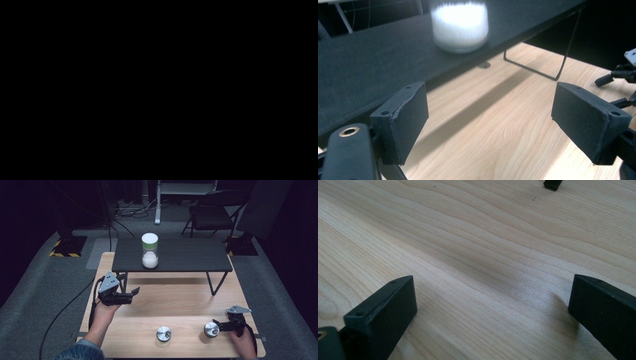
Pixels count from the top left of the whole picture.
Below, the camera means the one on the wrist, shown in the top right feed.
pixel (x=547, y=107) / pixel (x=558, y=116) distance (cm): 33.3
nearest pick (pixel (x=558, y=116), pixel (x=587, y=150)): pixel (x=587, y=150)
pixel (x=539, y=158) camera distance (cm): 31.3
camera-to-pixel (x=406, y=63) distance (cm): 17.5
pixel (x=538, y=52) depth (cm): 62.2
depth diff pixel (x=547, y=107) - pixel (x=548, y=166) (cm): 10.3
Euclidean distance pixel (x=539, y=158) to pixel (x=548, y=166) (cm): 2.0
